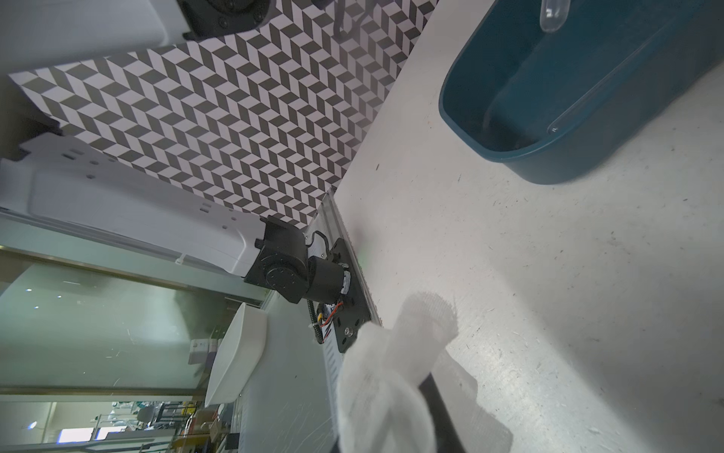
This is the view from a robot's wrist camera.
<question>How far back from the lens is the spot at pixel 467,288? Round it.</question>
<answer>I'd estimate 23 centimeters.</answer>
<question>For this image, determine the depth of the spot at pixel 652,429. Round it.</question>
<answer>The camera is 12 centimeters from the spot at pixel 652,429.</answer>
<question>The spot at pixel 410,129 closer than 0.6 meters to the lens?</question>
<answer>yes</answer>
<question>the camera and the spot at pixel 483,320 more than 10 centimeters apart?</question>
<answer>yes</answer>
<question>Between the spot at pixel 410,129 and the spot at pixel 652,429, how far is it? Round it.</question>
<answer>Just about 38 centimeters.</answer>
